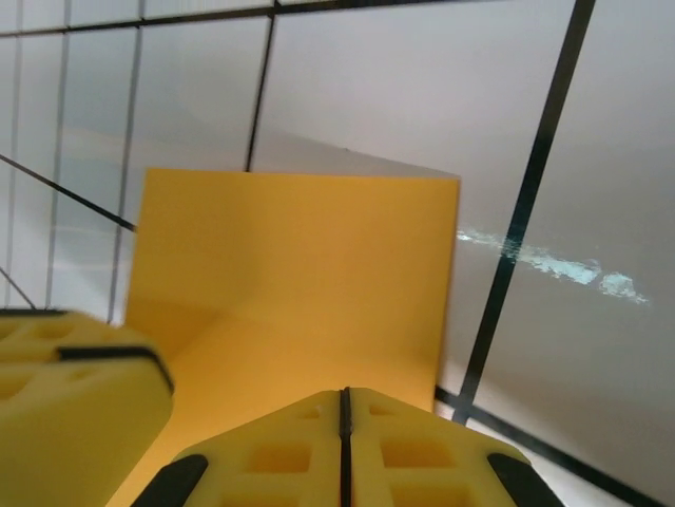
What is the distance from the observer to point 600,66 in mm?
85

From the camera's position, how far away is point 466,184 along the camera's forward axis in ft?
0.341

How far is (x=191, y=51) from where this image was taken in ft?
0.580

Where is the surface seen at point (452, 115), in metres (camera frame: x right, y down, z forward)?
(0.029, -0.036, 0.106)

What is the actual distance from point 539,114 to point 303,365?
9.4 cm

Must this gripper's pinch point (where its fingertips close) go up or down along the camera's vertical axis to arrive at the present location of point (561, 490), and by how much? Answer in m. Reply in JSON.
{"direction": "down", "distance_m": 0.018}

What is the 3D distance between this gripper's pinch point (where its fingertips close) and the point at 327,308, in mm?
39

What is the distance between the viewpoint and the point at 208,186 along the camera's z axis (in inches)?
5.97

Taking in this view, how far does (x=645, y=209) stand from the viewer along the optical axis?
0.081 metres

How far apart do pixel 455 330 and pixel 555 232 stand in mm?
34

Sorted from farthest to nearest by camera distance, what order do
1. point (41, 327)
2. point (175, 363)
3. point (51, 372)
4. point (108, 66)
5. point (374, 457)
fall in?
point (108, 66) → point (175, 363) → point (41, 327) → point (51, 372) → point (374, 457)

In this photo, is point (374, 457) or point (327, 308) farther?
point (327, 308)

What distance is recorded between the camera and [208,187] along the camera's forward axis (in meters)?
0.152

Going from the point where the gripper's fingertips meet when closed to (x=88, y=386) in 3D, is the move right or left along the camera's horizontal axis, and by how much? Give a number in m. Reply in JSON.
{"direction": "left", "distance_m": 0.051}

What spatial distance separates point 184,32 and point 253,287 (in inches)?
4.75

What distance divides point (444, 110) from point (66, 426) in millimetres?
109

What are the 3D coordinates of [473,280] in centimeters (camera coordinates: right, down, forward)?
(3.4, 0.6, 10.4)

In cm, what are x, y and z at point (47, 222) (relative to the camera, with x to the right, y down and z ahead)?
(-20.8, -2.6, 29.6)

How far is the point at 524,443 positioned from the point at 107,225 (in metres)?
0.231

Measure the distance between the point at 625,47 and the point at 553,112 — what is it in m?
0.017

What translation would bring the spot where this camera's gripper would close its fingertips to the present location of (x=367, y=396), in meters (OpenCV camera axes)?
(0.004, -0.006, -0.009)

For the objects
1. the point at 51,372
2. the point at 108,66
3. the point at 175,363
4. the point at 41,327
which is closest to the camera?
the point at 51,372

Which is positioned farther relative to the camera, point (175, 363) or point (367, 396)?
point (175, 363)

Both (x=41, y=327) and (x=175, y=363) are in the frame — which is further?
(x=175, y=363)

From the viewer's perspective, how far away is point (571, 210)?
9.0cm

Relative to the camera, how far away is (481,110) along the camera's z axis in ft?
0.331

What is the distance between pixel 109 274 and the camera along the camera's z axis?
23.6 centimetres
